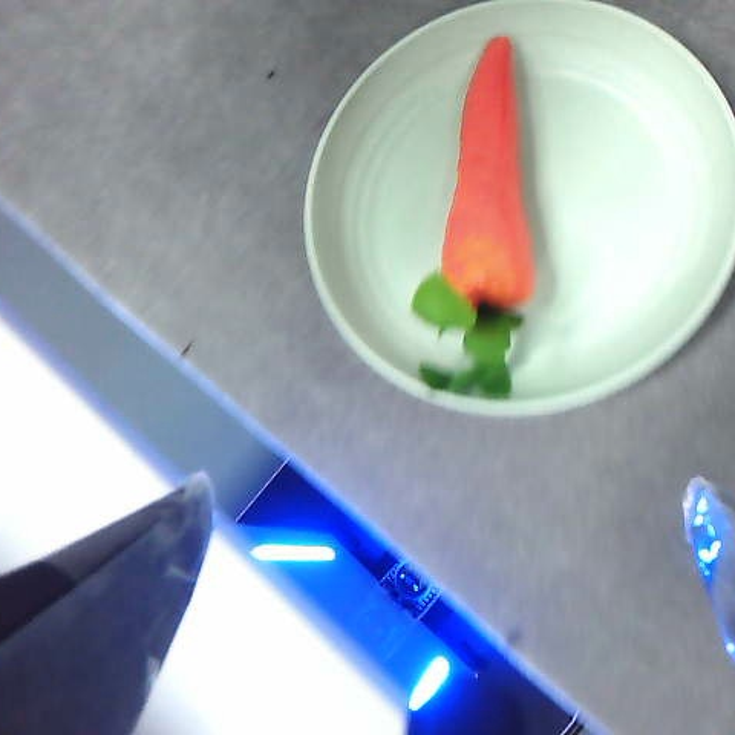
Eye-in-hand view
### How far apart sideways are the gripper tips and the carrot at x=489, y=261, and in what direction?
right by 0.015 m

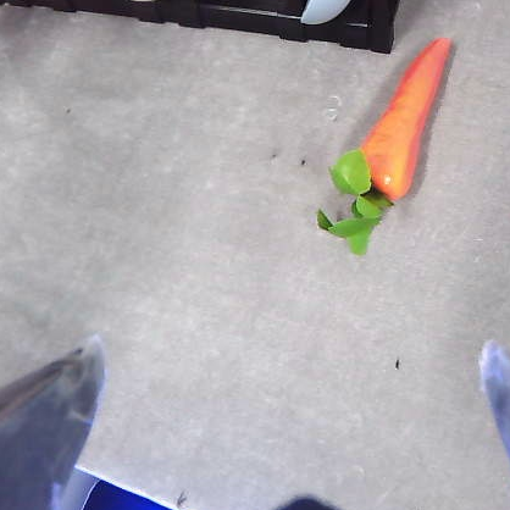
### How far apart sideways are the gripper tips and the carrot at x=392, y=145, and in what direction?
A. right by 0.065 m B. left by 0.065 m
A.

